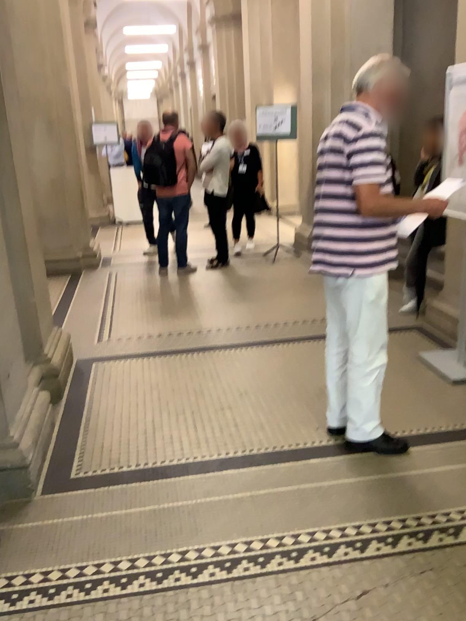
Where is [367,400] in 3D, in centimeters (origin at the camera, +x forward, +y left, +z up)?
(284, -64, -43)

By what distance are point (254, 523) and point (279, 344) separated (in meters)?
2.13

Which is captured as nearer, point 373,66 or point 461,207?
point 373,66

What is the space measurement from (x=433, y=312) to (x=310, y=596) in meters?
2.96

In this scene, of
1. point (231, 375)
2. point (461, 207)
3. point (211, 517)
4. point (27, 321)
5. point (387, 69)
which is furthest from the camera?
point (231, 375)

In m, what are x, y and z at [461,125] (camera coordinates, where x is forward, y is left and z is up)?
(3.44, -1.30, 1.05)

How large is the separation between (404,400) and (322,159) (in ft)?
4.95

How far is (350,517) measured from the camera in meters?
2.41

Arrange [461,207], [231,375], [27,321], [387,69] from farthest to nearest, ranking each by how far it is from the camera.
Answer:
[231,375] → [461,207] → [27,321] → [387,69]

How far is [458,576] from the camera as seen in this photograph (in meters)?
2.06

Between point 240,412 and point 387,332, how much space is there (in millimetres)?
1599

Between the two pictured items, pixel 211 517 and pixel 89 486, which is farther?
pixel 89 486

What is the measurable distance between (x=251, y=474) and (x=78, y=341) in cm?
235

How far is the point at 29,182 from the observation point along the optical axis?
12.3ft

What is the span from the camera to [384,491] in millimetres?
2576

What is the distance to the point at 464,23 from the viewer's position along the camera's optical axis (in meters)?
3.82

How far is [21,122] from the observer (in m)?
3.67

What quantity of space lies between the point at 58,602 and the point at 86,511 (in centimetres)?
52

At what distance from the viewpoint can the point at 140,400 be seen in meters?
3.62

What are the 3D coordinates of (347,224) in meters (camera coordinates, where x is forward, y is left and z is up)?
(2.61, -0.50, 0.37)

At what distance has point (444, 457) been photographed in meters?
2.82

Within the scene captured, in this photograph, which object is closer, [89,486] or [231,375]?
[89,486]

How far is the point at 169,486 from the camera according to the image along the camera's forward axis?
8.91 ft
